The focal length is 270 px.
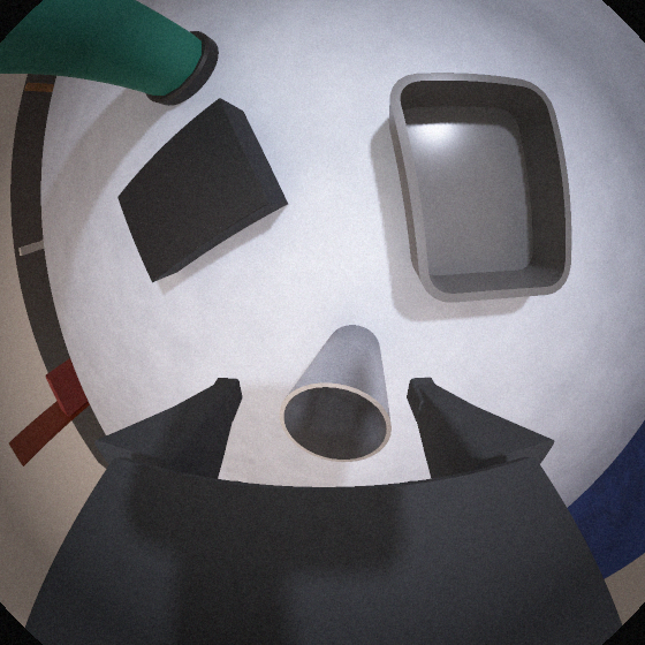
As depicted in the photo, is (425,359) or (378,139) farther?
(425,359)

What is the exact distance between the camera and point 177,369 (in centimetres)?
32.0

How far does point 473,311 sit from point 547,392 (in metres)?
0.151

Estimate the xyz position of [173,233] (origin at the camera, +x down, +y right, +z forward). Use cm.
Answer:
(-7.7, -12.8, 19.5)

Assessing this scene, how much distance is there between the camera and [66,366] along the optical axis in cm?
149.1

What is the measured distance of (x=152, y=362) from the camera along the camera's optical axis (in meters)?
0.330

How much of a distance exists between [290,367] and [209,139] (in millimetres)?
227

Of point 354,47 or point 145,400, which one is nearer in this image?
point 354,47

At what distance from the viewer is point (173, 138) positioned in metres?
0.160

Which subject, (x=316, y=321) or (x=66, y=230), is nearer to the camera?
(x=316, y=321)

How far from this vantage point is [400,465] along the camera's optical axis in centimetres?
30.3

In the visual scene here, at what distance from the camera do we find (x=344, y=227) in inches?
8.08

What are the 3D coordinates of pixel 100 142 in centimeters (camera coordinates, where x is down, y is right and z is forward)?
(-24.3, -29.9, 20.8)

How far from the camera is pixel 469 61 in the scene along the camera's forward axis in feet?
0.387

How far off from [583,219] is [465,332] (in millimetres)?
165

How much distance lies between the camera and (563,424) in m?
0.227

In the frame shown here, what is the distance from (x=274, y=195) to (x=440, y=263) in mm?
141
